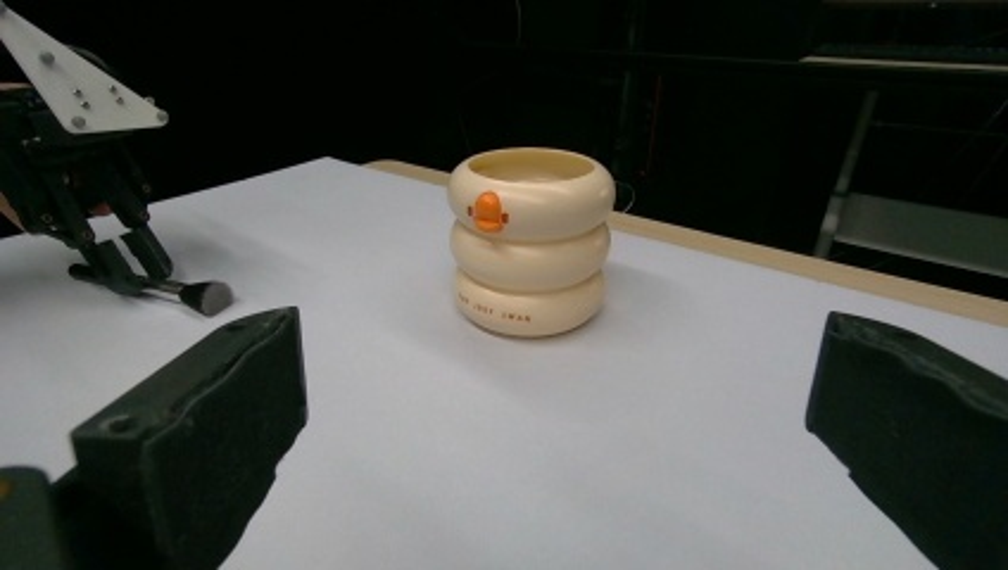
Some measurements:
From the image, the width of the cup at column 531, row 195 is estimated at 10 centimetres.
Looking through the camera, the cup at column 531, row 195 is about 28 centimetres away.
